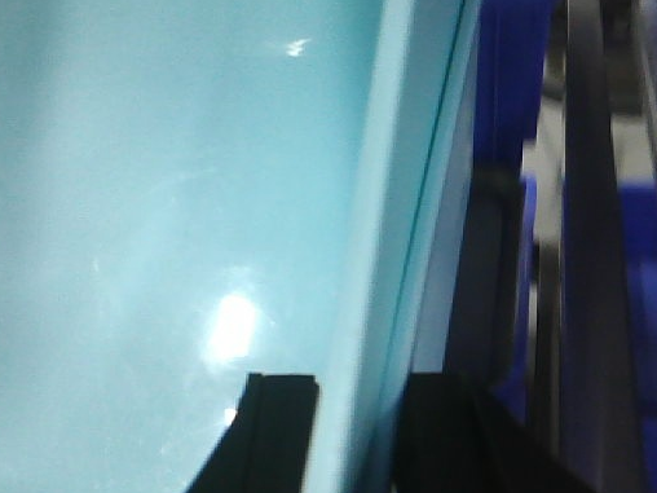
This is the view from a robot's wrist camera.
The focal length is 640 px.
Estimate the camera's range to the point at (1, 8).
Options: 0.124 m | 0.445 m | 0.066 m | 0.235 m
0.235 m
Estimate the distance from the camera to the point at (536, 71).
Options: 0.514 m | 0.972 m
0.514 m
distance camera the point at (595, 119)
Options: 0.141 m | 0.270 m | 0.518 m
0.518 m
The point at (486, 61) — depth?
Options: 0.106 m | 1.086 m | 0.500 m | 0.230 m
0.500 m
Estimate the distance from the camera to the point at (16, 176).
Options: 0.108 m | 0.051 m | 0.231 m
0.231 m
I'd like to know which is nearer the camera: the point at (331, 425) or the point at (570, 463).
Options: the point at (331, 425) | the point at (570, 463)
the point at (331, 425)
